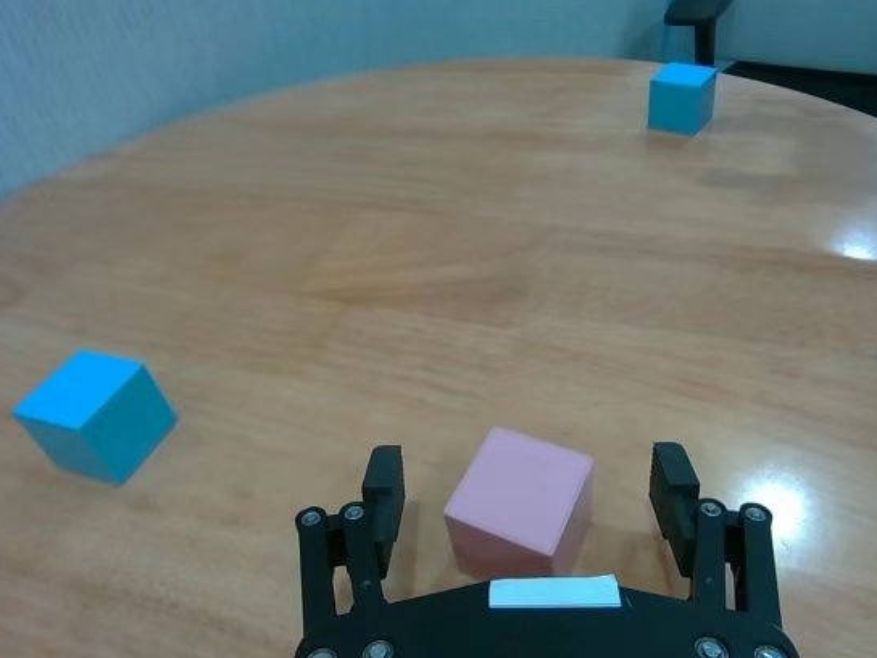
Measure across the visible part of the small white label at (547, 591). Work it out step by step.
Actual size ≈ 2.2 cm
Endpoints: (489, 591), (618, 591)
Size in pixels = 618 − 489 = 129 px
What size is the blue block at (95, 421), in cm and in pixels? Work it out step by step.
Actual size ≈ 4.3 cm
Endpoints: (52, 460), (149, 373)
Size in pixels = √((149 − 52)² + (460 − 373)²) = 130 px
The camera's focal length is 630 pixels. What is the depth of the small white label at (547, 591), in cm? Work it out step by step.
Distance = focal length × actual size ÷ size in pixels = 630 × 2.2 ÷ 129 = 10.7 cm
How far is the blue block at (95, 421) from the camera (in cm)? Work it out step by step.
Distance = focal length × actual size ÷ size in pixels = 630 × 4.3 ÷ 130 = 20.8 cm
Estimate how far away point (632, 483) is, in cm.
19.5
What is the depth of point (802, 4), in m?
1.167
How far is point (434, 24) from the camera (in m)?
0.698
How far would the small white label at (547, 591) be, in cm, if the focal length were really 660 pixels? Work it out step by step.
Distance = focal length × actual size ÷ size in pixels = 660 × 2.2 ÷ 129 = 11.3 cm
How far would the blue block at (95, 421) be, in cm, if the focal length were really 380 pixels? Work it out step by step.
Distance = focal length × actual size ÷ size in pixels = 380 × 4.3 ÷ 130 = 12.6 cm
